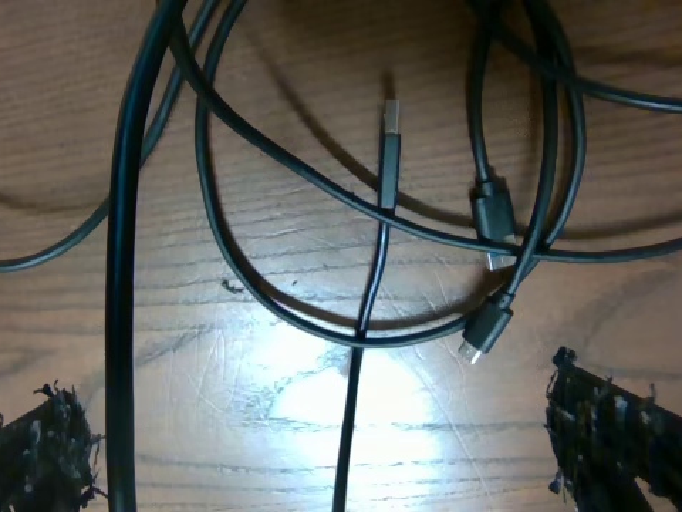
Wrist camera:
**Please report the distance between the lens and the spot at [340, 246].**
Maybe 193 mm.

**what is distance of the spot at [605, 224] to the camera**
The depth is 190 mm.

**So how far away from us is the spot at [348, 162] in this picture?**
184 mm.

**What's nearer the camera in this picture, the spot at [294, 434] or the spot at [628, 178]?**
I'd say the spot at [628, 178].

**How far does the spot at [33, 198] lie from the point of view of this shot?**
Somewhere near 189 mm.

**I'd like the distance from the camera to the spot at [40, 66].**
Around 175 mm.

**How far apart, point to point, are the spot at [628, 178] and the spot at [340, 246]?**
That's roughly 114 mm.

